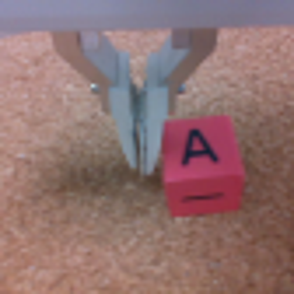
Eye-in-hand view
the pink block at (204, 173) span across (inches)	1.3
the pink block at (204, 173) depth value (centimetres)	16.0
